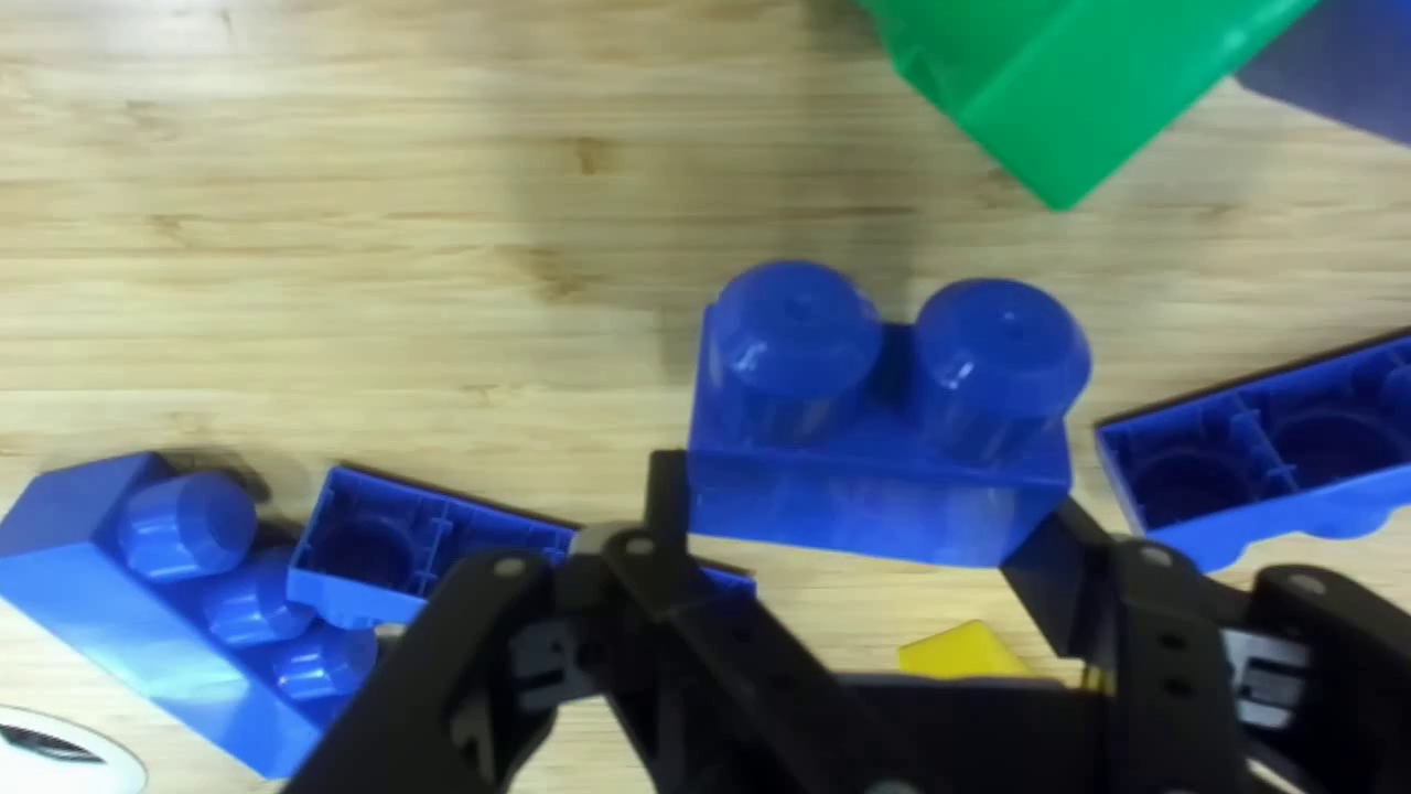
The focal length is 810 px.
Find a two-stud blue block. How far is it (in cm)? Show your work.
Location: (883, 431)
Edge pixels: (695, 390), (1065, 433)
Size in pixels = √((1065 − 695)² + (433 − 390)²) = 372 px
Actual size ≈ 6.3 cm
Distance from the camera = focal length × actual size / size in pixels = 810 × 6.3 / 372 = 13.7 cm
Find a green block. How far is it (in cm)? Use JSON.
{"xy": [1103, 100], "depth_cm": 8.8}
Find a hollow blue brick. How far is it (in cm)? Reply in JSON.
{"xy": [1269, 451], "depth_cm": 18.8}
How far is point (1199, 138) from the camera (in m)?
0.158
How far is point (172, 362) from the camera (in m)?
0.197
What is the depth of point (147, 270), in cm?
17.9
